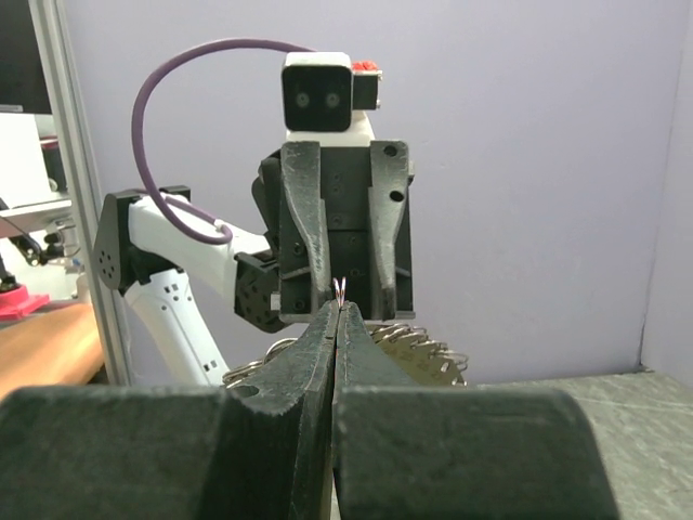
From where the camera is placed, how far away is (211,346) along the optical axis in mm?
515

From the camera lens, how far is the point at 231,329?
2.609 ft

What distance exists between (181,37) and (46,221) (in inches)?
18.61

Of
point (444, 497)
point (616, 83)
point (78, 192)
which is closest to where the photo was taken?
point (444, 497)

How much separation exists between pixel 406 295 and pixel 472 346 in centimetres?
66.7

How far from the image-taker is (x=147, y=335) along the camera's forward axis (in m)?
0.768

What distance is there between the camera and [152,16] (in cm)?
63.8

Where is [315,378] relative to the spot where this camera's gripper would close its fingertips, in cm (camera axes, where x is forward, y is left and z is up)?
(-6.7, 0.2, -0.5)

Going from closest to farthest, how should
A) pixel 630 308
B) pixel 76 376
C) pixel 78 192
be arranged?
pixel 78 192, pixel 76 376, pixel 630 308

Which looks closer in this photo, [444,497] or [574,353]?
[444,497]

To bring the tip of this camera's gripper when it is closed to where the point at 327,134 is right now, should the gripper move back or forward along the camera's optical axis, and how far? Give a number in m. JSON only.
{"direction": "forward", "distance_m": 0.114}

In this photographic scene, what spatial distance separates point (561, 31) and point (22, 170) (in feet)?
12.786

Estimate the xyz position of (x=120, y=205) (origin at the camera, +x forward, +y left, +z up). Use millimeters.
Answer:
(448, 248, 56)

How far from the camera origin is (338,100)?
25.3 centimetres

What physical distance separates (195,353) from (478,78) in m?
0.608

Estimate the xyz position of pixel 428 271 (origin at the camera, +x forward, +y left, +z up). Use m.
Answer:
(0.793, -0.137, -0.025)

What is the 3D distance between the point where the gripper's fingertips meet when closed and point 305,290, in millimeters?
78

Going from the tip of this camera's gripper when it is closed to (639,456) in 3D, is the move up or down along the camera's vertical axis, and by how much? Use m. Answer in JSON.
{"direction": "down", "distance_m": 0.278}

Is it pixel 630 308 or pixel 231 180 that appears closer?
pixel 231 180

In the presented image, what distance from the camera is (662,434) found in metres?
0.671

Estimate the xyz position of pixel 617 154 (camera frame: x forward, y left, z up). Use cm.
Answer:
(76.9, -48.0, 18.9)

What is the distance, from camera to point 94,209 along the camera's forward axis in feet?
2.276

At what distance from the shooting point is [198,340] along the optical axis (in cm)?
50.4

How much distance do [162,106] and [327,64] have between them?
0.548 meters

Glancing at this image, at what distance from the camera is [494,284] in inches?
32.02

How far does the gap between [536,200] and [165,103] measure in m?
0.662
